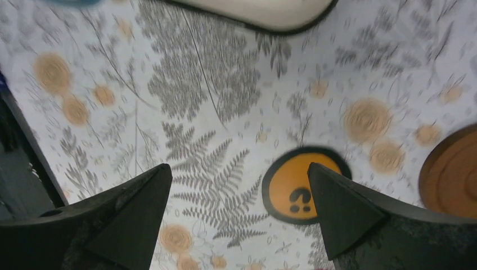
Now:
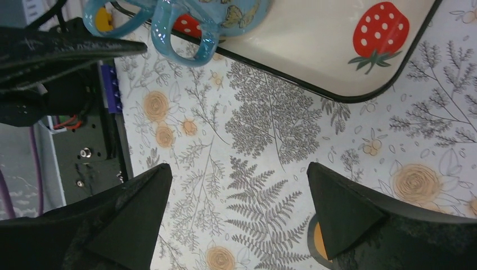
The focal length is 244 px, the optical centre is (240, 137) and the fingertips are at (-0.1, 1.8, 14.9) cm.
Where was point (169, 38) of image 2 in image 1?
out of view
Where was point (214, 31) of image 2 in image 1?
out of view
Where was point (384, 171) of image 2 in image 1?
[334, 113]
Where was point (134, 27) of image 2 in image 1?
out of view
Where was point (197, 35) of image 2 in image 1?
out of view
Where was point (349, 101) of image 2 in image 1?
[288, 33]
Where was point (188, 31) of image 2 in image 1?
out of view
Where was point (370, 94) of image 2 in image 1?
[310, 23]
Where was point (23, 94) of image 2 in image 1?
out of view
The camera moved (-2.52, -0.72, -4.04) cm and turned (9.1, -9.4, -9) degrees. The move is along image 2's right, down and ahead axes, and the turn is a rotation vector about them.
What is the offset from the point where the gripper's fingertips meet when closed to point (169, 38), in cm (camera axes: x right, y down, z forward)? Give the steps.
Match in image 1: out of view, so can't triangulate
Depth by eye ≈ 19.0 cm
Right of the camera = (x − centre x) × depth ÷ focal length = (169 − 240) × 19.0 ÷ 244 = -5.5 cm
Down from the camera = (y − centre y) × depth ÷ focal length = (38 − 137) × 19.0 ÷ 244 = -7.7 cm
From the fingertips = (right, down, depth) − fingertips = (-5.5, -7.7, 19.0) − (-0.1, 1.8, 14.9) = (-5.4, -9.5, 4.1) cm
Between the fingers? no
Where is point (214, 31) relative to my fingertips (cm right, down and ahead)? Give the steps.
Match in image 1: out of view, so can't triangulate
Depth by eye ≈ 23.8 cm
Right of the camera = (x − centre x) × depth ÷ focal length = (214 − 240) × 23.8 ÷ 244 = -2.5 cm
Down from the camera = (y − centre y) × depth ÷ focal length = (31 − 137) × 23.8 ÷ 244 = -10.3 cm
From the fingertips = (right, down, depth) − fingertips = (-2.5, -10.3, 23.8) − (-0.1, 1.8, 14.9) = (-2.4, -12.1, 8.9) cm
Between the fingers? no
